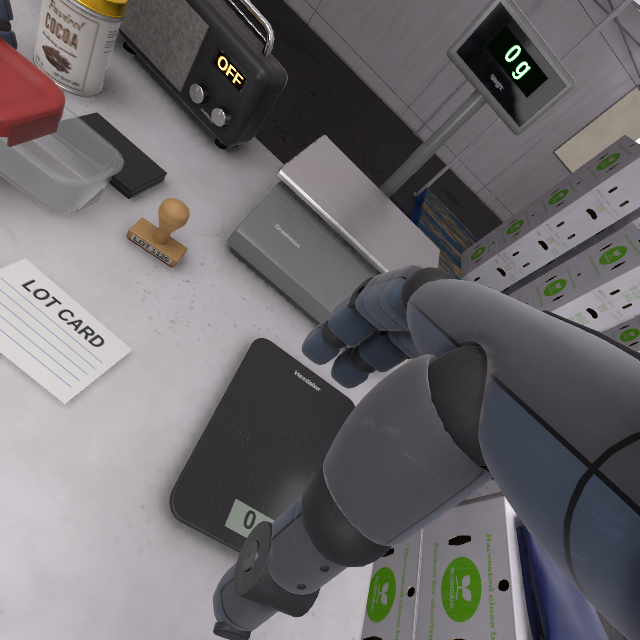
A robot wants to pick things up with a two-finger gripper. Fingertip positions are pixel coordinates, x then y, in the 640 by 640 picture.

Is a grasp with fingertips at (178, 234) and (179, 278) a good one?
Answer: No

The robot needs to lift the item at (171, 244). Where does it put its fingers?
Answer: [[136, 201], [200, 240]]

